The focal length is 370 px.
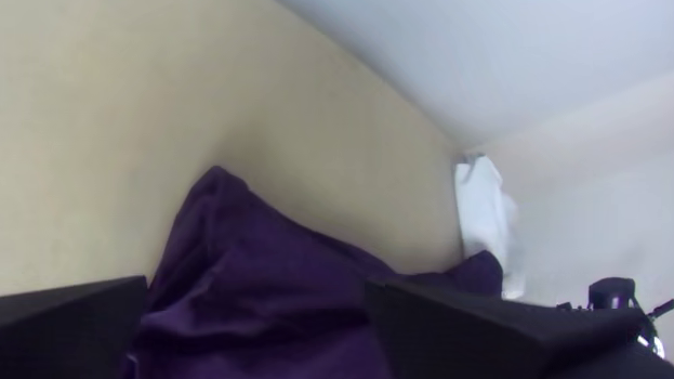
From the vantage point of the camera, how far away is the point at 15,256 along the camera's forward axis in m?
0.118

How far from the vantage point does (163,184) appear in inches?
7.71

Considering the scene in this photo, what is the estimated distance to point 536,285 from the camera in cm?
176.7

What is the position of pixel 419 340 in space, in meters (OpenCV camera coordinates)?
(0.021, 0.035, 0.083)

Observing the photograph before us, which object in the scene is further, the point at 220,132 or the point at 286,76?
the point at 286,76

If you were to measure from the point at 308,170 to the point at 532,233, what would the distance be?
1882 millimetres

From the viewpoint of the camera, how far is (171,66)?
0.729 feet

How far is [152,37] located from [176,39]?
0.021 metres

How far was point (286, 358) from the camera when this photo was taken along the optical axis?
0.675ft

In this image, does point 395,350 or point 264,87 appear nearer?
point 395,350

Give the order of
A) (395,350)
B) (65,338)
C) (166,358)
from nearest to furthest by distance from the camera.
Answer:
(65,338) < (395,350) < (166,358)

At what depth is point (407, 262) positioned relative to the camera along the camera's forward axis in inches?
16.45

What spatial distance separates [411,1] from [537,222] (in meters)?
1.616

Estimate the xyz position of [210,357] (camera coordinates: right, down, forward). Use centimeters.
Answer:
(-6.3, 9.0, 17.5)

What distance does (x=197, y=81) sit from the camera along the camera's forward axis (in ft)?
0.781

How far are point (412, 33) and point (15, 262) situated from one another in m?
0.728

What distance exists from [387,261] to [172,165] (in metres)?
0.247

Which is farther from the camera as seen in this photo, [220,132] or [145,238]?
[220,132]

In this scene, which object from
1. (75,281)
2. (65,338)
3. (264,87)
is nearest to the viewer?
(65,338)

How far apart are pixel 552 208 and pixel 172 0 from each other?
201.6 cm

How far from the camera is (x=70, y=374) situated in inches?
2.13

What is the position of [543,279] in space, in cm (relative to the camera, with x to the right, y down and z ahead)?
(113.7, 46.4, 174.9)

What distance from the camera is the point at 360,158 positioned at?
39.0 centimetres
